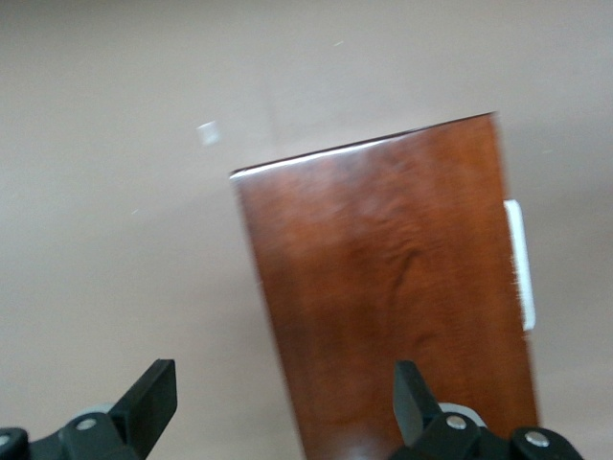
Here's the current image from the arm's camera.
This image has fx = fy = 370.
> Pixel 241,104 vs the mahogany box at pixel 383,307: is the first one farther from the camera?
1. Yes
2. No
1. Yes
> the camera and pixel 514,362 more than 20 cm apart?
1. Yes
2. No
1. Yes
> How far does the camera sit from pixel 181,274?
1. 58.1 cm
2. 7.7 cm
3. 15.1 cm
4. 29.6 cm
1. 58.1 cm
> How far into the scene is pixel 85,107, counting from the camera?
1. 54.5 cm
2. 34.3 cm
1. 54.5 cm
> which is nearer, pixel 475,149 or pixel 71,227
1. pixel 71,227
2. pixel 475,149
2. pixel 475,149
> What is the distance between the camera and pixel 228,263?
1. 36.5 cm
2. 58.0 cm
2. 58.0 cm
